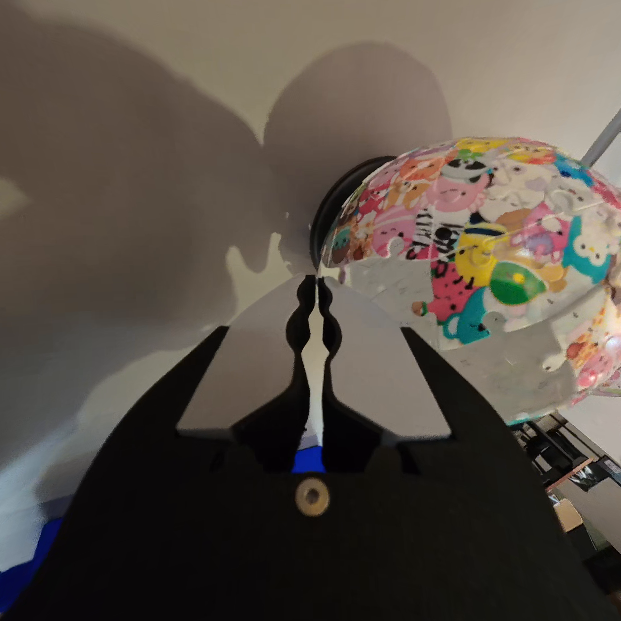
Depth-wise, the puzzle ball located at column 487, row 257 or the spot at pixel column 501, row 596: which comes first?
spot at pixel column 501, row 596
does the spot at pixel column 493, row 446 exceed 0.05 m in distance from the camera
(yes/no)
Yes
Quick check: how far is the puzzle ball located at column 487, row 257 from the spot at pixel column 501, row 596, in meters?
0.070
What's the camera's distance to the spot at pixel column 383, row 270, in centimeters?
9.4
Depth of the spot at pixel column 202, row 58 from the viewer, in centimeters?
10.5
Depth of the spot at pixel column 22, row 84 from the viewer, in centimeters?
9.3
